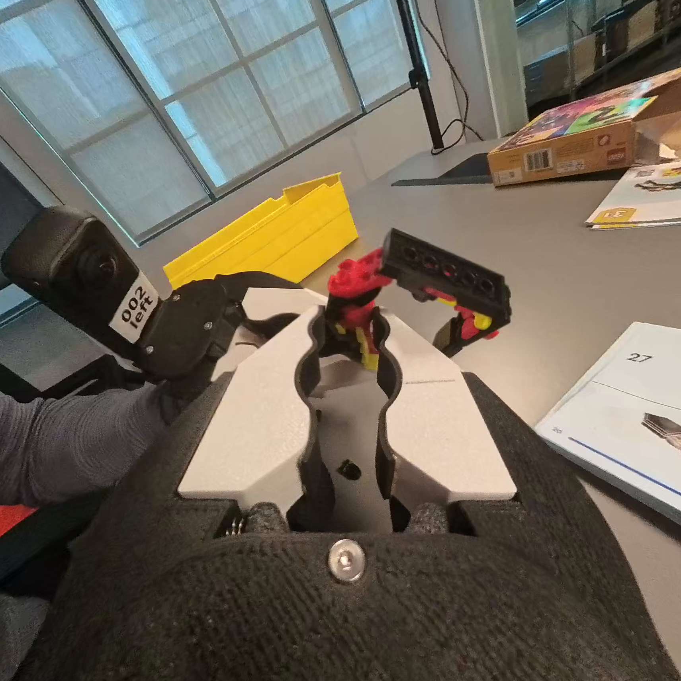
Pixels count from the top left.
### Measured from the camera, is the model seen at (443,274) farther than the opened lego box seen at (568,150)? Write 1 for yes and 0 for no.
0

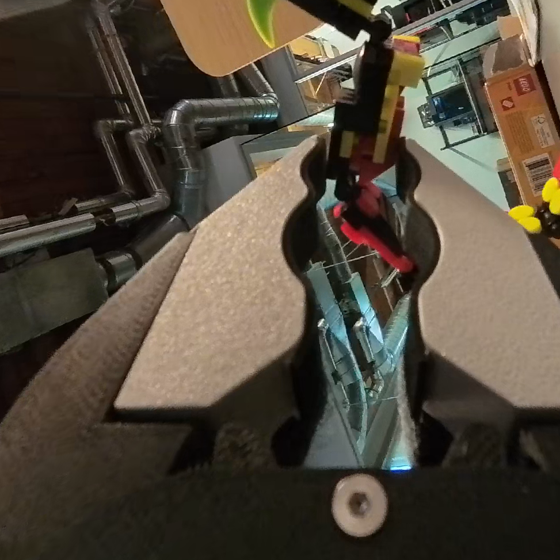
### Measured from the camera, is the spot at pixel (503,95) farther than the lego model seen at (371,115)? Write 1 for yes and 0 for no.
1

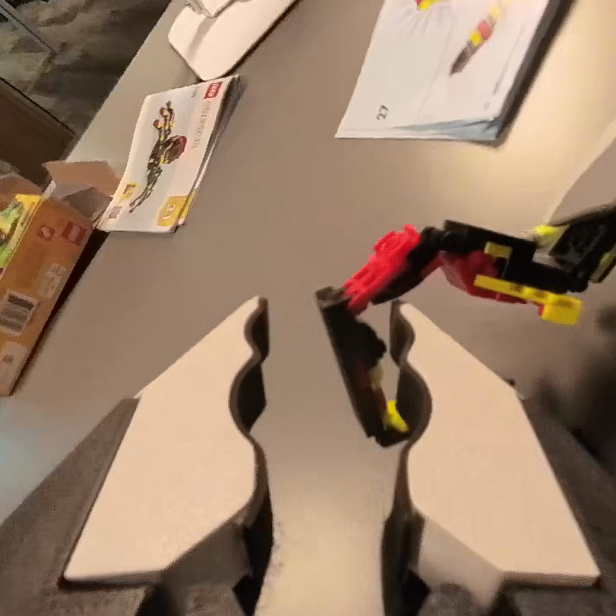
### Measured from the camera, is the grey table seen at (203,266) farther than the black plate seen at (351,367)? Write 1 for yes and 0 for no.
1

